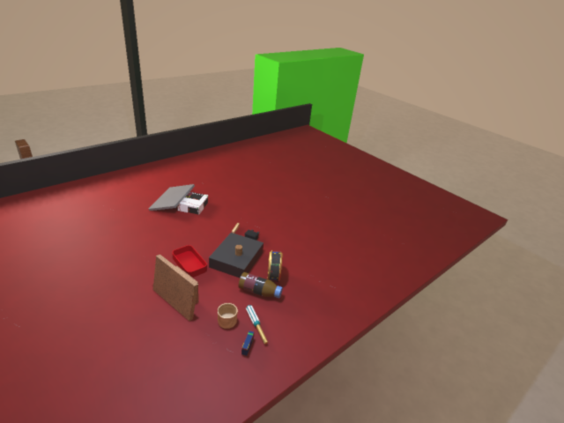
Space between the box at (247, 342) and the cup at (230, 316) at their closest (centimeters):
4.8 centimeters
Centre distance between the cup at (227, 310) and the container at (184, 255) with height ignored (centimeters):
24.2 centimeters
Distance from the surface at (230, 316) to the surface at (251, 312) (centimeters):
5.4 centimeters
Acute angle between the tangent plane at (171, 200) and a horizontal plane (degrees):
19 deg
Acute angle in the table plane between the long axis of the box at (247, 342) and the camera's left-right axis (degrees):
76 deg
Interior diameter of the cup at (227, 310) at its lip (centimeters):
4.5 centimeters
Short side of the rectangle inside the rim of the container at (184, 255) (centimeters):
5.9 centimeters
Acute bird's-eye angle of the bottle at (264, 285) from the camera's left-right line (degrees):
19 deg
